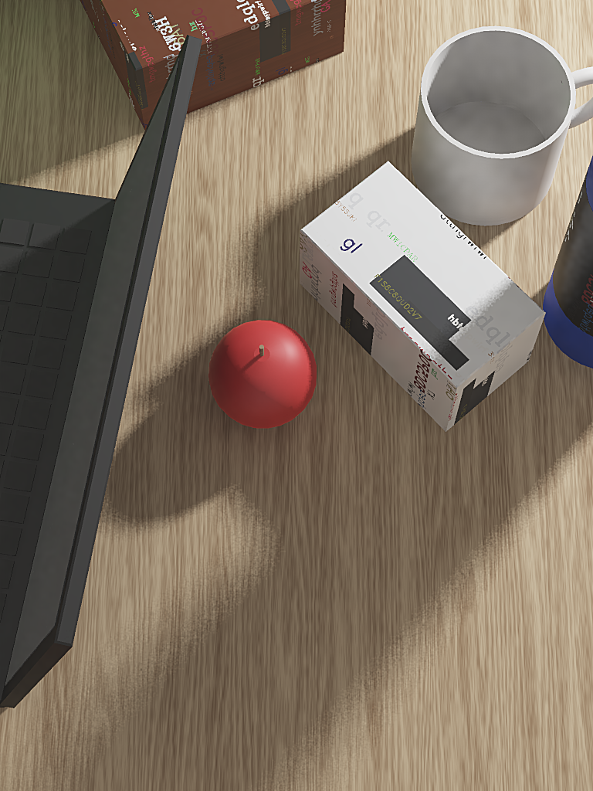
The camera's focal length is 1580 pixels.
* **the box seen at 418,295 z-depth:** 875 millimetres.
* **depth at point 55,255:** 947 millimetres.
* **camera depth of point 30,583:** 848 millimetres.
* **depth of point 113,25:** 943 millimetres.
* **point 256,348 z distance from camera:** 876 millimetres.
* **direct distance the box seen at 418,295–point 256,348:** 94 millimetres.
